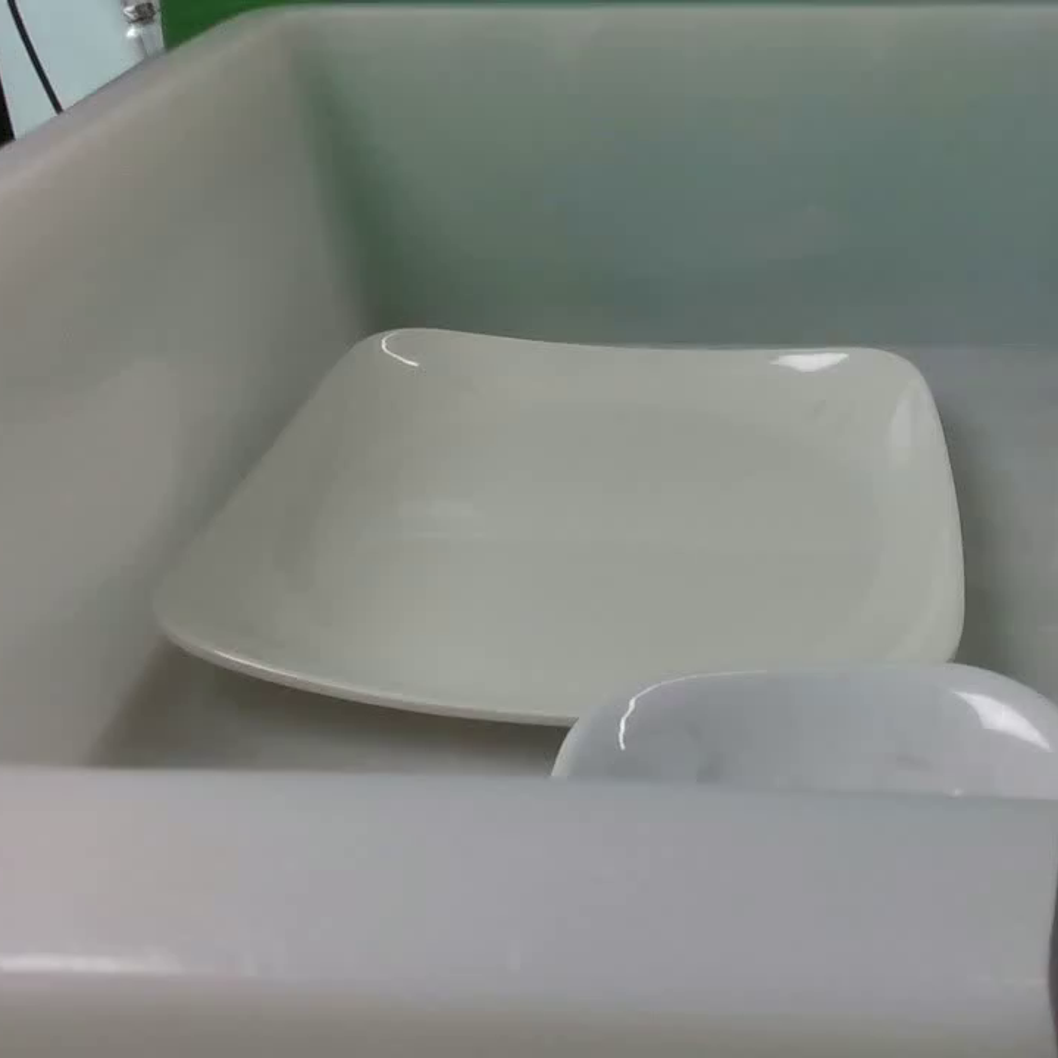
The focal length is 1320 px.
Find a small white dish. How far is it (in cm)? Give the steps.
Location: (540, 523)
Edges: (218, 515), (960, 546)
Span in pixels = √((960 - 218)² + (546 - 515)²) = 743 px
Real span ≈ 24.4 cm
Distance from the camera = focal length × real span / span in pixels = 1320 × 24.4 / 743 = 43.3 cm
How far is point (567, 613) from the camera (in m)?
0.42
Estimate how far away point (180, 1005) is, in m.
0.13
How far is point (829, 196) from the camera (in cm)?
59.5
